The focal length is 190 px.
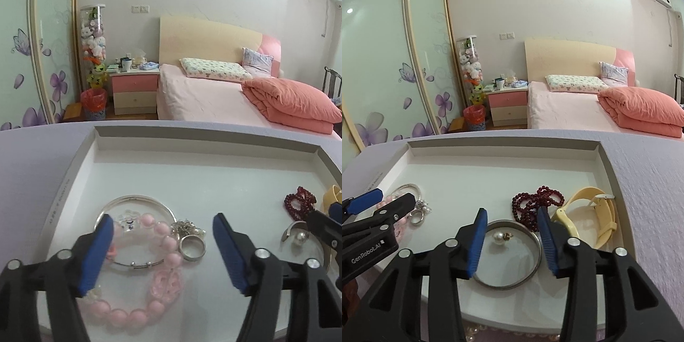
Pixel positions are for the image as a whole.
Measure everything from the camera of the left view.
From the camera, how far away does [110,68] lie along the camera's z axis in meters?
1.574

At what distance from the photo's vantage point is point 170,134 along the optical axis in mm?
215

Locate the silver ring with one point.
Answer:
[192, 247]

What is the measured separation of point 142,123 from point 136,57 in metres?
1.797

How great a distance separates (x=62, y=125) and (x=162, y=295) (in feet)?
0.943

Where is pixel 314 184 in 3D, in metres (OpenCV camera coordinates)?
(0.201, 0.018, 0.207)

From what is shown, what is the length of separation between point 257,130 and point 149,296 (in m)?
0.297

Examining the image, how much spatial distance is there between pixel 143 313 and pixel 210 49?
2.157 meters

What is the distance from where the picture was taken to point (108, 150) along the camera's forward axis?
216 millimetres

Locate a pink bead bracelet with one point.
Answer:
[134,311]

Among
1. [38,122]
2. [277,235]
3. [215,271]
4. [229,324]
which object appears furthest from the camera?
[38,122]

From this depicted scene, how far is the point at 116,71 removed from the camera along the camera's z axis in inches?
60.80

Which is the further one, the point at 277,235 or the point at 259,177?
the point at 259,177

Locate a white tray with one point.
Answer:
(73,185)

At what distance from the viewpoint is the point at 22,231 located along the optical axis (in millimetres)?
132

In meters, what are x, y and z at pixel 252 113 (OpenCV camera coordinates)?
(0.528, -0.375, 1.100)

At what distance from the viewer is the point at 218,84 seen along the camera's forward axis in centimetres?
142.8

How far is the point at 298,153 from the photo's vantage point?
0.230m

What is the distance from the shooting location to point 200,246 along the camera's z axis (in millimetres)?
140

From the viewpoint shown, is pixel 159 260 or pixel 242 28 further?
pixel 242 28

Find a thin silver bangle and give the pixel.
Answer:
(134, 198)
